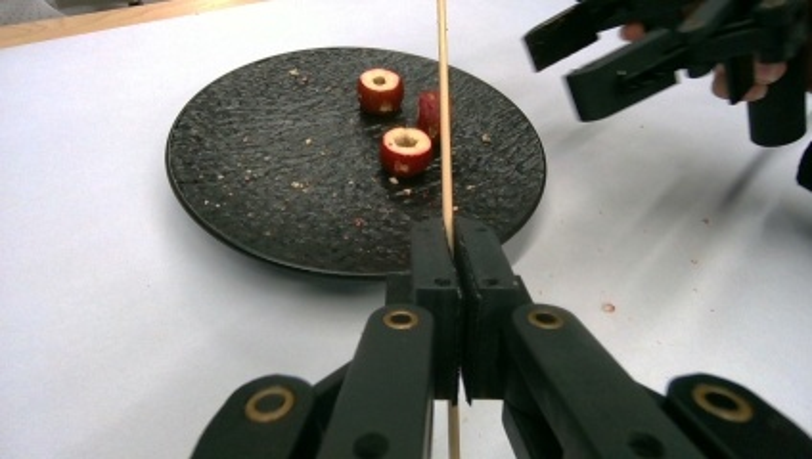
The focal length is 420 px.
Depth to the plate, please. Answer in cm. Answer: 21.8
Wider than 5.6 centimeters? I mean the fruit located at column 406, row 155. Write 1 for yes and 0 for no. Answer: 0
distance the plate located at column 280, row 182 and the fruit located at column 406, row 155
Answer in cm. Answer: 6.8
